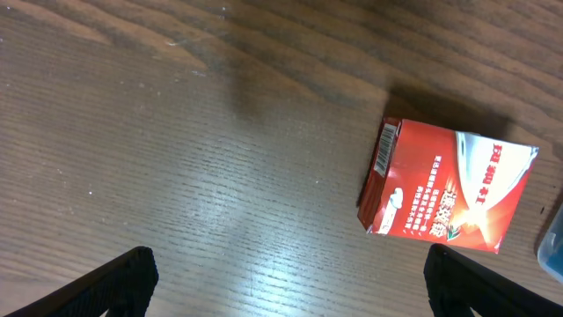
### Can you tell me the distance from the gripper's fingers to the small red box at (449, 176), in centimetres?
12.0 cm

